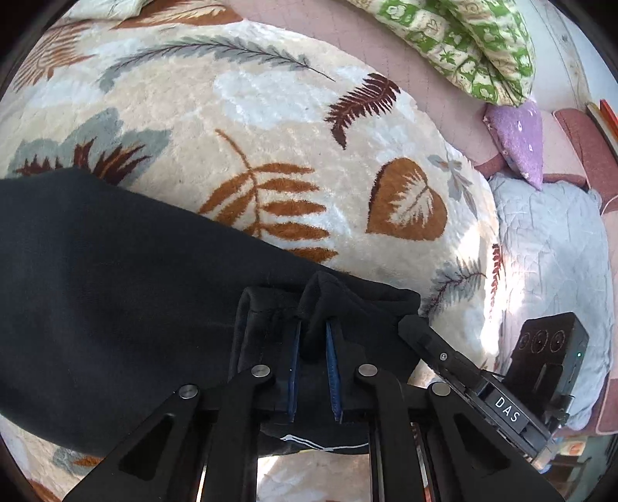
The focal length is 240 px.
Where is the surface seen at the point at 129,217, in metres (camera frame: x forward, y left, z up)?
(0.087, 0.088, 0.023)

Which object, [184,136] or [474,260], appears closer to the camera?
[184,136]

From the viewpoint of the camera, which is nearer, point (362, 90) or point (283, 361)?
point (283, 361)

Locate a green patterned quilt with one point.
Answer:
(463, 46)

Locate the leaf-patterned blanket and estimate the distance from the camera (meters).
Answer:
(270, 115), 0.171 meters

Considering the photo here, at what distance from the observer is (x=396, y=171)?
9.67 inches

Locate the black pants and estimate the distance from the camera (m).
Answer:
[115, 290], 0.084 m

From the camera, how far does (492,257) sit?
1.249 ft

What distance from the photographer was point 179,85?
0.130 metres

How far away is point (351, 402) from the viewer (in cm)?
6.5

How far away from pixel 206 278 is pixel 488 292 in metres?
0.439

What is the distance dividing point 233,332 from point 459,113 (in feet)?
1.639

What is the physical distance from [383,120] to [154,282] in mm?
309

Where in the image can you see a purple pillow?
(518, 142)

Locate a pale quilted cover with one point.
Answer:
(548, 251)

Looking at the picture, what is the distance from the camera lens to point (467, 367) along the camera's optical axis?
0.113 metres

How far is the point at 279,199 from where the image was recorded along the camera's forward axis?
16.4cm

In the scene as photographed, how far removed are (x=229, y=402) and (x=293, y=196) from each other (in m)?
0.144

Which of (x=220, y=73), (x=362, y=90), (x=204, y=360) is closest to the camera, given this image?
(x=204, y=360)

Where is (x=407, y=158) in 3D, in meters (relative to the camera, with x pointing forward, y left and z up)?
(0.268, -0.122, 0.138)

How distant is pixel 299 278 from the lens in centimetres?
13.1

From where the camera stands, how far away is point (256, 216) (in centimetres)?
15.4
